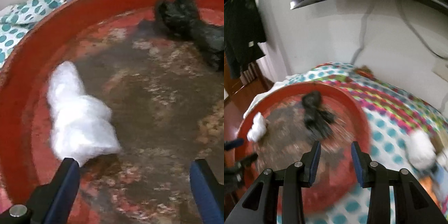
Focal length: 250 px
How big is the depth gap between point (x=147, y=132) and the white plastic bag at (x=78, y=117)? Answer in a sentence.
Seen from the camera, point (x=147, y=132) lies further off than the white plastic bag at (x=78, y=117) by about 3 centimeters.

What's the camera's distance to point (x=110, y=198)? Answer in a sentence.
Relative to the camera, point (x=110, y=198) sits at a depth of 16 centimeters.

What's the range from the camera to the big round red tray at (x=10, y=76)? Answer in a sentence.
Seen from the camera, the big round red tray at (x=10, y=76) lies at a depth of 19 centimeters.

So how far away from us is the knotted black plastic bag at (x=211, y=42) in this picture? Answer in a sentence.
Looking through the camera, the knotted black plastic bag at (x=211, y=42) is about 20 centimeters away.

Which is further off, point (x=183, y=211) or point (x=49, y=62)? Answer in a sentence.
In terms of distance to the camera, between point (x=183, y=211) and point (x=49, y=62) the larger belongs to point (x=49, y=62).

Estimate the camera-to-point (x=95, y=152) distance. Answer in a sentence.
From the lens, point (x=95, y=152) is about 14 centimeters away.

